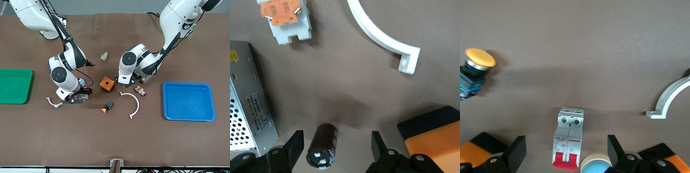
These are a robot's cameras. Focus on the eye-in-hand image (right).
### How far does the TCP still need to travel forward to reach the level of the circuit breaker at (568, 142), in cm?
~1.1cm

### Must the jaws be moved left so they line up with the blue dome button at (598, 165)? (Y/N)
N

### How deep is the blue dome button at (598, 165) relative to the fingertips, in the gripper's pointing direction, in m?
~0.052m

